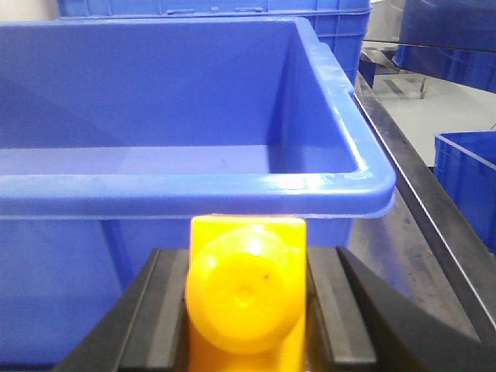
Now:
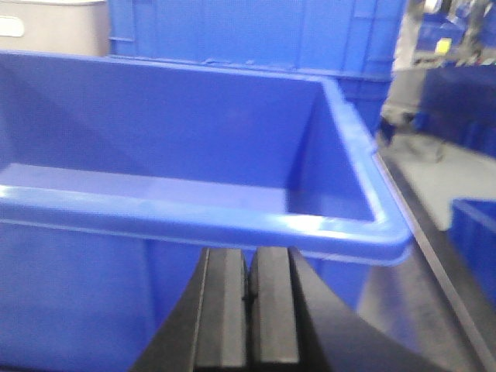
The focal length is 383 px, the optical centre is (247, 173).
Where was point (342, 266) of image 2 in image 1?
[326, 224]
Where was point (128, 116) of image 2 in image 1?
[89, 83]
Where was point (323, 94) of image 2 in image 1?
[297, 34]
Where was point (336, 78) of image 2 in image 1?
[310, 16]
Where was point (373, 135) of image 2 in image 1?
[353, 76]
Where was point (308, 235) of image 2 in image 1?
[286, 194]
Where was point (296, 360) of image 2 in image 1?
on the gripper
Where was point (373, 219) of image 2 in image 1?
[355, 168]
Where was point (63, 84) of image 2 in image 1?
[13, 55]
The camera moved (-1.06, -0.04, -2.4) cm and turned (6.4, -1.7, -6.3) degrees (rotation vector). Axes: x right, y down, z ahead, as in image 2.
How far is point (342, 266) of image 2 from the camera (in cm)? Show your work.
In image 1: (326, 224)
Lens distortion: small
With the camera's turn undone = (326, 224) rotated by (-6.4, 1.7, 6.3) degrees = (331, 278)
Shift in y = 278 - 266 = 12 px
Pixels from centre = 278 - 173 = 105 px
Depth = (focal length * move down - pixels from centre * move ahead) / shift = (383 * (-0.04) - 105 * (-2.4)) / 12 = (-15.32 - (-252)) / 12 = 236.68 / 12 = 19.7 cm
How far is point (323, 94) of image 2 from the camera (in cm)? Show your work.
In image 1: (297, 34)
Lens distortion: small
With the camera's turn undone = (297, 34) rotated by (-6.4, 1.7, 6.3) degrees = (319, 87)
Shift in y = 87 - 94 = -7 px, too small to triangulate
Estimated depth: about 46.1 cm
